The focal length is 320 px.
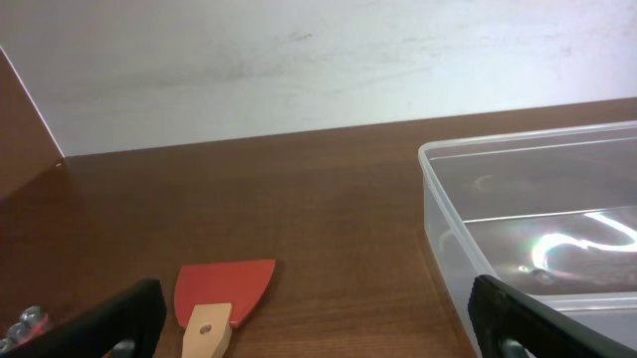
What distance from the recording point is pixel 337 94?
0.588m

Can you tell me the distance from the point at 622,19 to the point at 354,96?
45.0cm

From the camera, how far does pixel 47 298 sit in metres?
0.330

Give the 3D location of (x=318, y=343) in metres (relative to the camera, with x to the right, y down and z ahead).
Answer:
(-0.001, 0.131, 0.257)

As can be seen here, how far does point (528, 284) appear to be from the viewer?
28.1 centimetres

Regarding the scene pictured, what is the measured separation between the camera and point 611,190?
33.4 cm

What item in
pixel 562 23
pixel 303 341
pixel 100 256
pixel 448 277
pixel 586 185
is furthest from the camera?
pixel 562 23

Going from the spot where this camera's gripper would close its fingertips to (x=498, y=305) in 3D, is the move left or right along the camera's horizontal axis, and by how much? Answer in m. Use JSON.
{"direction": "right", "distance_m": 0.046}

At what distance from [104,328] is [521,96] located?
695 mm

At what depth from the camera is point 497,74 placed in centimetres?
57.1

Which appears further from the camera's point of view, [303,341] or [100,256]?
[100,256]

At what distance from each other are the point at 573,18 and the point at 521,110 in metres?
0.160

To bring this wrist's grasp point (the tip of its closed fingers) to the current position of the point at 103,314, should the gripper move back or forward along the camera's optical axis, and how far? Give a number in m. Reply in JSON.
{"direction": "back", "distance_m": 0.025}

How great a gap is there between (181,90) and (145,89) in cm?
6.4

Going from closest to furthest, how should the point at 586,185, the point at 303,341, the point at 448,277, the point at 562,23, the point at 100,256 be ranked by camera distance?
the point at 303,341 → the point at 448,277 → the point at 586,185 → the point at 100,256 → the point at 562,23

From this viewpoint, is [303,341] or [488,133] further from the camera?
[488,133]

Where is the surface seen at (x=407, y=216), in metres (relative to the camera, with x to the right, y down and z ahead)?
(0.103, 0.042, 0.379)

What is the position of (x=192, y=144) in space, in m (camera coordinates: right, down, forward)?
(-0.249, -0.070, 0.634)

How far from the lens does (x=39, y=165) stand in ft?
1.952

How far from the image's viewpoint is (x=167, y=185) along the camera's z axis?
1.663 feet

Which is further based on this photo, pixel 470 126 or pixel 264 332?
pixel 470 126

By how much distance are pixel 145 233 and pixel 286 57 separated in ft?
1.163

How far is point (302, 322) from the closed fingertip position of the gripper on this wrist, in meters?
0.200

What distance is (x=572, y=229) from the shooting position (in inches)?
12.96

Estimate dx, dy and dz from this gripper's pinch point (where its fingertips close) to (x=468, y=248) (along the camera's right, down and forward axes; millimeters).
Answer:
(93, 8, 104)

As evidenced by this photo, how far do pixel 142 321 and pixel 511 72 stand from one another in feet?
2.168

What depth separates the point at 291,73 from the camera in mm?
568
